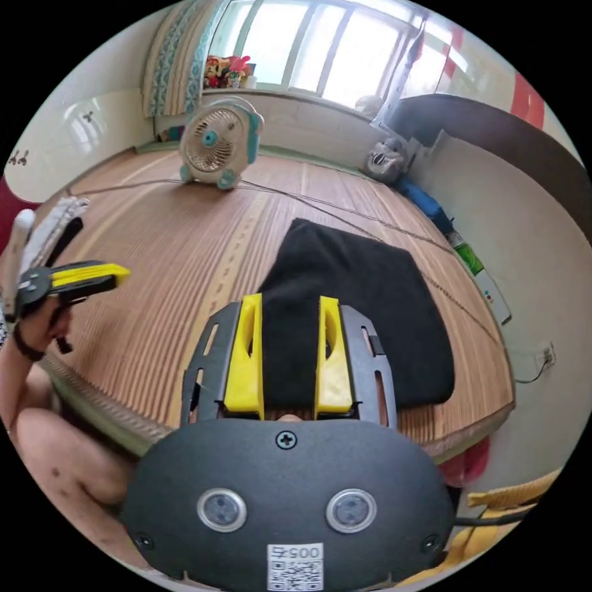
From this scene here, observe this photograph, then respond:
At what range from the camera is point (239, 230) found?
396mm

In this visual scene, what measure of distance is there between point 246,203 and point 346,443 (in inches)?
22.29

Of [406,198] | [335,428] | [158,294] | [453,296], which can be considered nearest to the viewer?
[335,428]

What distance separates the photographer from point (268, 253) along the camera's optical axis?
362mm

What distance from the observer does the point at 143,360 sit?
194 millimetres

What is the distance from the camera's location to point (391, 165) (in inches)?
39.38

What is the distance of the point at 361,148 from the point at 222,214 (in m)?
1.43

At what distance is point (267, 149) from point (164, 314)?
4.665 ft

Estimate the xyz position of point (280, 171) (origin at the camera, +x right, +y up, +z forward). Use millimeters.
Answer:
(-75, 602, 757)

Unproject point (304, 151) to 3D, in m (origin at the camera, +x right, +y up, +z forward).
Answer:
(0.073, 1.186, 1.206)

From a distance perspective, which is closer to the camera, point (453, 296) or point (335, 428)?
point (335, 428)

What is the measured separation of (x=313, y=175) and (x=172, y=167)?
0.71 metres

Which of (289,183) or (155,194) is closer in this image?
(155,194)

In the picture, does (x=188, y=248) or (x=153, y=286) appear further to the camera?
(x=188, y=248)

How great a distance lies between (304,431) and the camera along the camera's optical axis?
0.04 meters

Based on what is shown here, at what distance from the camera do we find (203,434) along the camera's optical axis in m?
0.04

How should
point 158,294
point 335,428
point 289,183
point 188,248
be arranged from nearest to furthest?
1. point 335,428
2. point 158,294
3. point 188,248
4. point 289,183

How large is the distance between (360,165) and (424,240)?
106.2 cm

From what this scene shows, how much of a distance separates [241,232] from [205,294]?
183 mm

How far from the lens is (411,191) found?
99.7 centimetres

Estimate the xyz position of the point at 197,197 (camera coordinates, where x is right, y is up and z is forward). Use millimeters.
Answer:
(-306, 310, 466)

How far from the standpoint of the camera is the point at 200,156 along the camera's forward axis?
0.45 metres

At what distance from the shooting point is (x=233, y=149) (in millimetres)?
438
